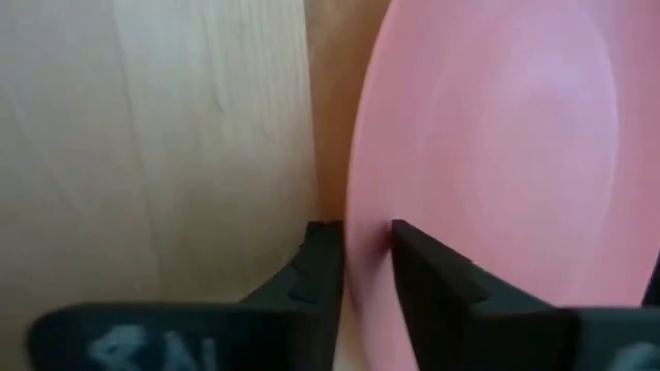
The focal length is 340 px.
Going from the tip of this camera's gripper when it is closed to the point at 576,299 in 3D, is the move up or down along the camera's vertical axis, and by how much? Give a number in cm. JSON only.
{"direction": "down", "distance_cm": 3.9}

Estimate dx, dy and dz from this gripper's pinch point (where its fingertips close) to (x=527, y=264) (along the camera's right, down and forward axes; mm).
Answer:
(76, 15, 36)

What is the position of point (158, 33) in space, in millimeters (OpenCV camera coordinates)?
(-37, -33, 71)

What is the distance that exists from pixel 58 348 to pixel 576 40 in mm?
174

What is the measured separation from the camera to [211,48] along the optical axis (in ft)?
0.253

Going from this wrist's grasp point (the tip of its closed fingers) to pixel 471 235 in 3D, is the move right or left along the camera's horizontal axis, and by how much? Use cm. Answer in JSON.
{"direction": "right", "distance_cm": 4.2}

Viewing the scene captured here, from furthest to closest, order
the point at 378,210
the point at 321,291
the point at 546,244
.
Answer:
the point at 546,244
the point at 378,210
the point at 321,291

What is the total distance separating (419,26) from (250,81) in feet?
0.159

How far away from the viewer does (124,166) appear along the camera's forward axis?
7.0 cm

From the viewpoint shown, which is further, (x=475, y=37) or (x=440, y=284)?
(x=475, y=37)

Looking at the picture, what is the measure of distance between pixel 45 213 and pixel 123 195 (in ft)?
0.044

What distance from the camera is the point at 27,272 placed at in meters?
0.064

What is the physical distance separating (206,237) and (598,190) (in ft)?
0.598

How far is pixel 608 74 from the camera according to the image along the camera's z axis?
0.472 feet

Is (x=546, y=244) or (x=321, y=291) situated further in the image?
(x=546, y=244)

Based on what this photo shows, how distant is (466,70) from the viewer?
0.108 metres

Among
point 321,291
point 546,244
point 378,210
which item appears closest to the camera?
point 321,291

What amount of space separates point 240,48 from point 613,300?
224 millimetres

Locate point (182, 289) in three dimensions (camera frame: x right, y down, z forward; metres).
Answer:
(-0.035, 0.025, 0.080)

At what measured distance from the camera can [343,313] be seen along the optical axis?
4.02 inches

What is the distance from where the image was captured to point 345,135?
3.88 inches

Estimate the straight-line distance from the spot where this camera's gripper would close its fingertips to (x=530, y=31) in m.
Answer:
0.096

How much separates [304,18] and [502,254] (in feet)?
0.379

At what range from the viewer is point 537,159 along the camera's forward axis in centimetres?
13.7

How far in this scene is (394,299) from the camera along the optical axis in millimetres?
104

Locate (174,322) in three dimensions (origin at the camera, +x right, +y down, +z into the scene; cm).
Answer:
(-1.6, 1.4, 3.3)

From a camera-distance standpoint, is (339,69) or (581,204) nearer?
(339,69)
